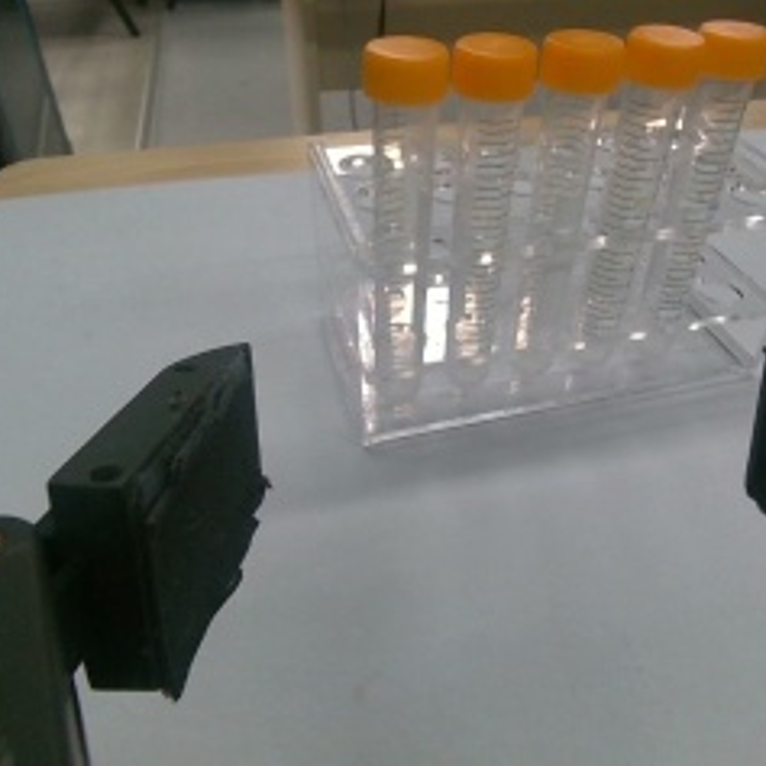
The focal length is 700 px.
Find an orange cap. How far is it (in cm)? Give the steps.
Location: (402, 59)
Edges: (363, 71), (447, 71)
Apparent size = 447 - 363 = 84 px
Physical size ≈ 2.0 cm
Depth = focal length · physical size / apparent size = 700 · 2.0 / 84 = 16.7 cm
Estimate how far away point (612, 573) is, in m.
0.199
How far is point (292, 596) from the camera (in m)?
0.190
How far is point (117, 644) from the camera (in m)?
0.068
